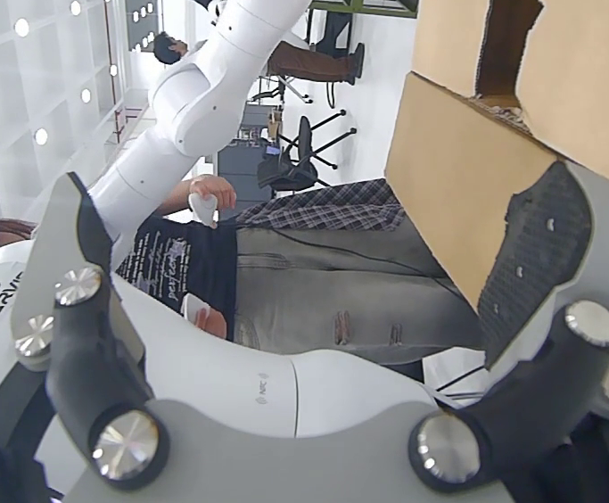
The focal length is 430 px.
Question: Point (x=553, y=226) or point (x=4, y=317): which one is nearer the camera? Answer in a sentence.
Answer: Point (x=553, y=226) sits closer.

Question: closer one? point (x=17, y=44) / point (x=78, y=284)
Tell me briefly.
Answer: Should be point (x=78, y=284).

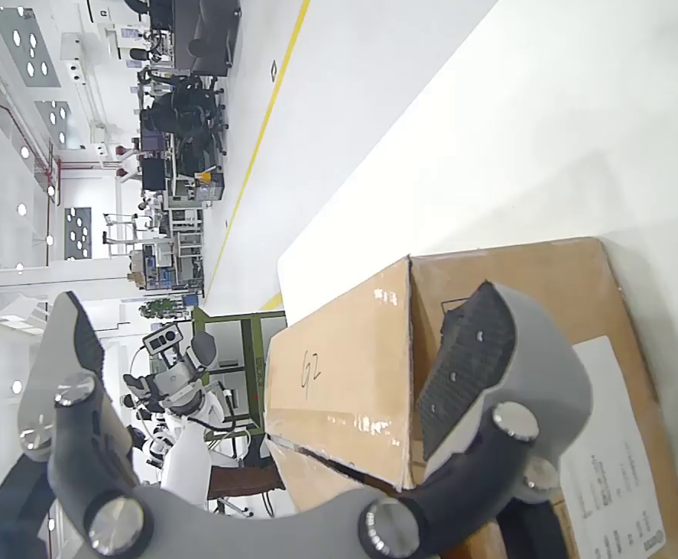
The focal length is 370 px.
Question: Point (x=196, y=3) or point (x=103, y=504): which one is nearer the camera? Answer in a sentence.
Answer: Point (x=103, y=504) sits closer.

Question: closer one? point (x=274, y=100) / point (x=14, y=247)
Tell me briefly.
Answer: Should be point (x=274, y=100).

